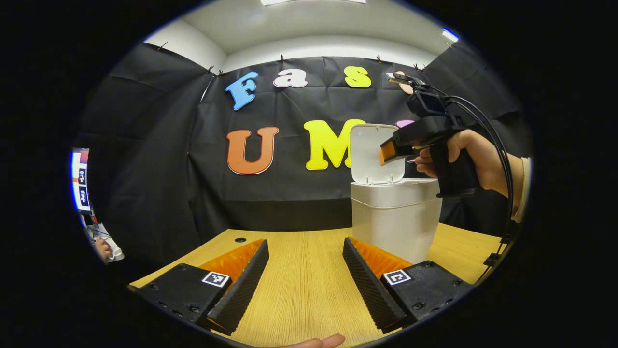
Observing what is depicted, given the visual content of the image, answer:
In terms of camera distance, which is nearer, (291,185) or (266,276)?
(266,276)

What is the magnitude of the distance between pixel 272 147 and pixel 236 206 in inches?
15.21

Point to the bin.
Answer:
(393, 222)

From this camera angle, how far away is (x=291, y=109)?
76.5 centimetres

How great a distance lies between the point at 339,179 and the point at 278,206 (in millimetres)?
334

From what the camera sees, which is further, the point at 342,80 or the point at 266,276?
the point at 342,80

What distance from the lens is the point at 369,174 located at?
408mm

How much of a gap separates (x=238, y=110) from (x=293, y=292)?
0.964 m

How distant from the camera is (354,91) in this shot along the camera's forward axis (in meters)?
0.785

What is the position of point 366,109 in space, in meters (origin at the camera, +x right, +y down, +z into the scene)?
(0.345, -0.450, 0.779)

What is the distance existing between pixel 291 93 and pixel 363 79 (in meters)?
0.500

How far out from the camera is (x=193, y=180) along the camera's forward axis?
659 mm

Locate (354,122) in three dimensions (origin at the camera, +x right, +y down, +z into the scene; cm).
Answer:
(25.9, -33.9, 76.9)

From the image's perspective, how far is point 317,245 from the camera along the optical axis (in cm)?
55.0

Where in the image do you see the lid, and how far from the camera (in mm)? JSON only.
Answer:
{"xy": [374, 152], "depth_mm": 401}

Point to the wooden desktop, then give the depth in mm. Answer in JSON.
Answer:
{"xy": [300, 290], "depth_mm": 275}

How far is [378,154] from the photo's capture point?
1.318ft

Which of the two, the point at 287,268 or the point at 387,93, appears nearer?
the point at 287,268

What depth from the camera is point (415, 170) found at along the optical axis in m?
0.665

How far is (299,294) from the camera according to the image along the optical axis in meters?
0.259
